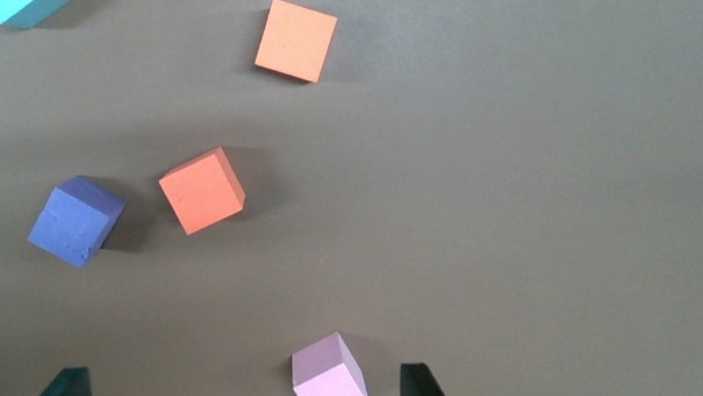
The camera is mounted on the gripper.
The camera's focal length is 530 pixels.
Q: Swiping the purple block near 80,212 toward the gripper: right or left, from the camera's view?
A: right
Q: Measuring how far the purple block near 80,212 is from the orange block near 298,31, with the tape's end hooked on the orange block near 298,31, which way does the tape run across the photo: right or left?
A: left
